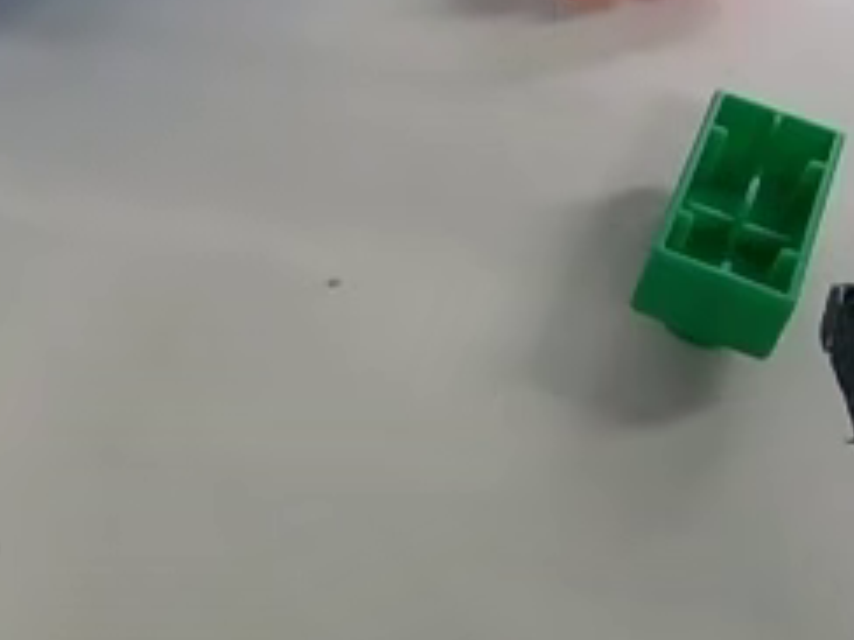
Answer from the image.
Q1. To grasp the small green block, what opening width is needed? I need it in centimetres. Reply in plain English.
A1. Looks like 1.7 centimetres.

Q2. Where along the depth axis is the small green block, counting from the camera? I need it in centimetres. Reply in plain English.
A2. About 15.8 centimetres from the camera.

